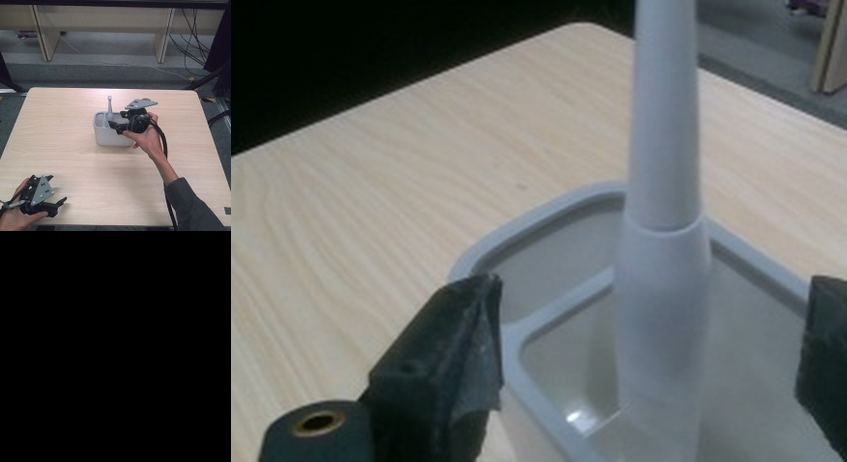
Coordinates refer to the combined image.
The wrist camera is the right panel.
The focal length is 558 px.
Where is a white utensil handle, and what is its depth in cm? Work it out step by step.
Pixel: (661, 305)
Endpoints: (621, 243), (710, 249)
Size in the image = sqrt((710 - 621)**2 + (249 - 243)**2) = 89 px
True size ~ 1.9 cm
Distance from the camera = focal length * true size / size in the image = 558 * 1.9 / 89 = 11.9 cm
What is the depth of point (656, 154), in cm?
10.0
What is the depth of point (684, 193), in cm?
10.5
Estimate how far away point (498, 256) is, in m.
0.165
